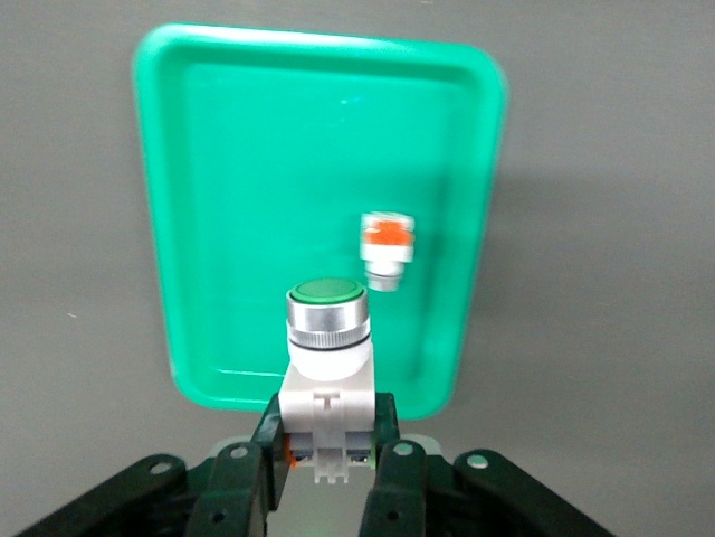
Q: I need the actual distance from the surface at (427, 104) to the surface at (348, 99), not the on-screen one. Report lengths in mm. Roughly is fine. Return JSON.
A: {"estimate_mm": 62}
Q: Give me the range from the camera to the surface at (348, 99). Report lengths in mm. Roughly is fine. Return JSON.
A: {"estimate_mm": 333}
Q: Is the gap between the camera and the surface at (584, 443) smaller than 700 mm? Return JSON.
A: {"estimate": true}
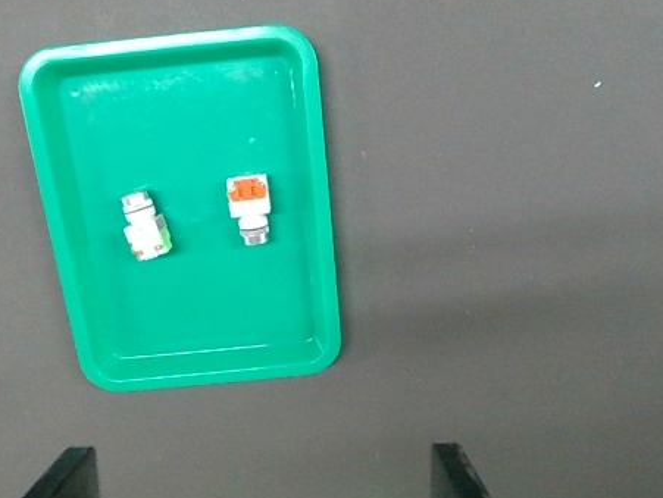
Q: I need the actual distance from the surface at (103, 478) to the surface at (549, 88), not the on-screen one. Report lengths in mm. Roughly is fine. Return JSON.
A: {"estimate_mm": 619}
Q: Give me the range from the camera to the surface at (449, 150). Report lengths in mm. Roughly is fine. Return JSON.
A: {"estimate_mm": 554}
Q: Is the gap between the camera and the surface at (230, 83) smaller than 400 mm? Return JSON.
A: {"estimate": false}
